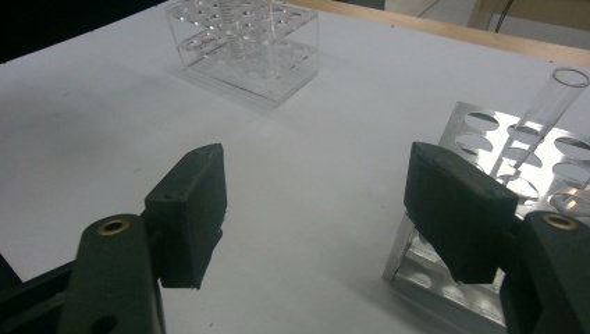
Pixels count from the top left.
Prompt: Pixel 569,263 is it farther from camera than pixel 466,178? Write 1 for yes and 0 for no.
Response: 0

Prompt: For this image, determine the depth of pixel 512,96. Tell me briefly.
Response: 31.5 cm from the camera.

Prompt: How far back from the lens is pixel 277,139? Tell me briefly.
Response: Looks like 28.7 cm.

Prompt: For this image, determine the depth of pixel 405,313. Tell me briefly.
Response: Approximately 17.8 cm.

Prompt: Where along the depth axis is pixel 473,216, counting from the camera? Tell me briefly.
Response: Depth: 7.1 cm.

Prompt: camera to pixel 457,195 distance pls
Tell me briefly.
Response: Approximately 7.7 cm.

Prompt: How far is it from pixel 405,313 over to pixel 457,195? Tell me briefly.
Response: approx 13.1 cm

